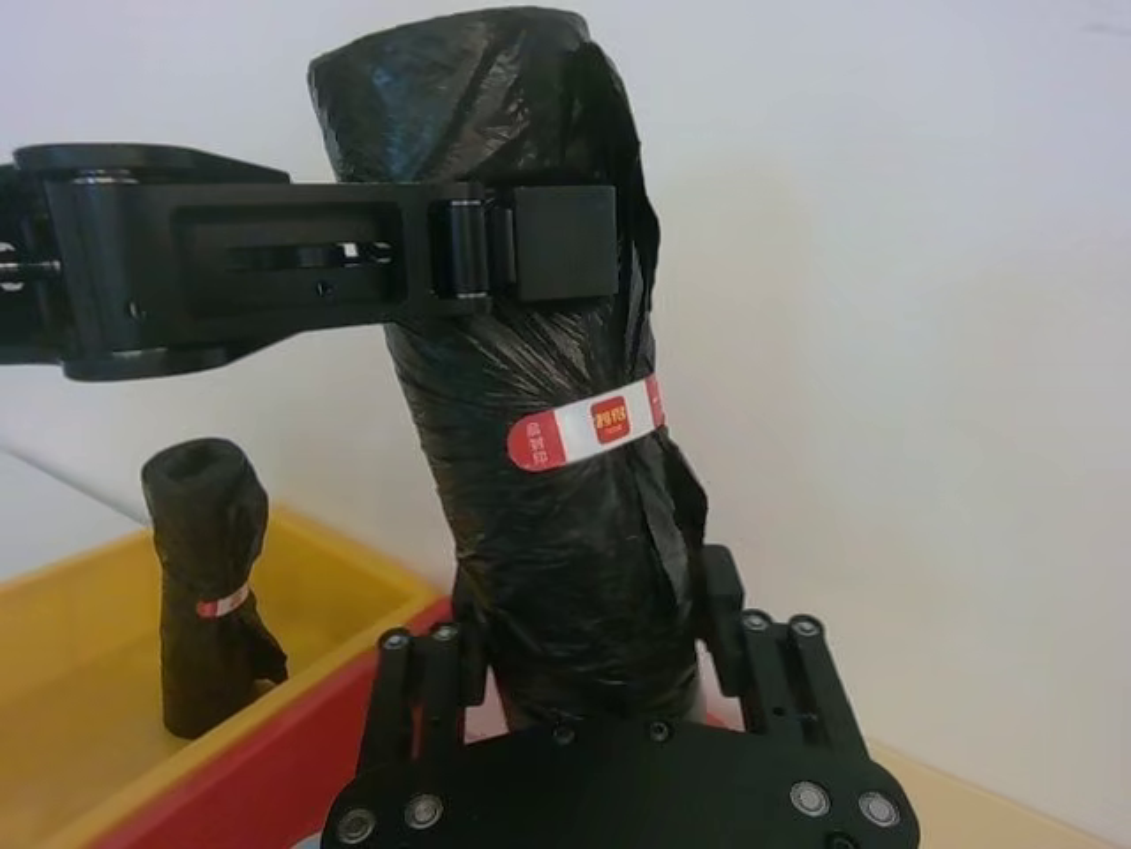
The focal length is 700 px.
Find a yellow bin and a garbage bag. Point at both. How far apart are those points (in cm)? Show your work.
Yellow bin: pixel (89, 752), depth: about 35.6 cm
Garbage bag: pixel (575, 556), depth: about 14.1 cm
Offset in the image plane: about 28.7 cm
Depth offset = 35.6 - 14.1 = 21.5 cm
Straight-line distance = sqrt(offset in the image plane^2 + depth offset^2) = sqrt(28.7^2 + 21.5^2) = 35.9 cm
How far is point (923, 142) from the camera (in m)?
0.26
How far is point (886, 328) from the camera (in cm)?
28.3
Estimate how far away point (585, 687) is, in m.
0.15
